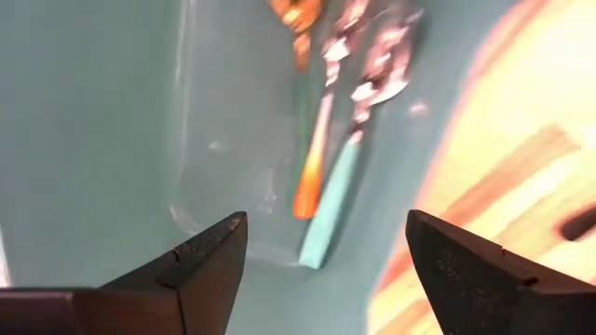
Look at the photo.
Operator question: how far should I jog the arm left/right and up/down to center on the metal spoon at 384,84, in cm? right: 4.6cm / up: 4.1cm
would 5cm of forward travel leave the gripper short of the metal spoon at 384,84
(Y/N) Y
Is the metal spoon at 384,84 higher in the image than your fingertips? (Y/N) Y
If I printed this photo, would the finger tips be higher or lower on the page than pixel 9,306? higher
